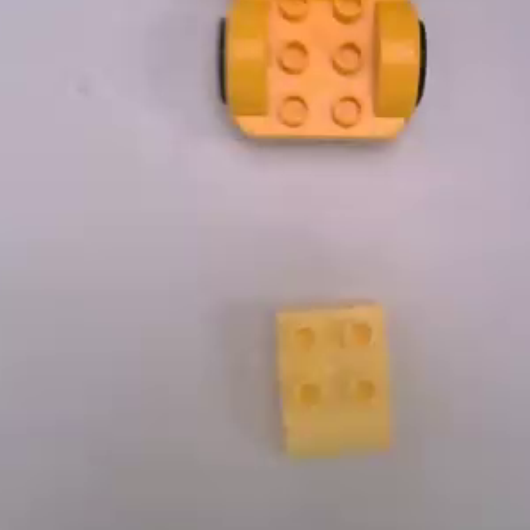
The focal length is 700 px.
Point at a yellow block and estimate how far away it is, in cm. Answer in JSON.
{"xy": [331, 347], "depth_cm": 20.4}
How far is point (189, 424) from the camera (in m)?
0.222
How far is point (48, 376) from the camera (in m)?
0.222
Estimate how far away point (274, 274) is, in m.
0.225
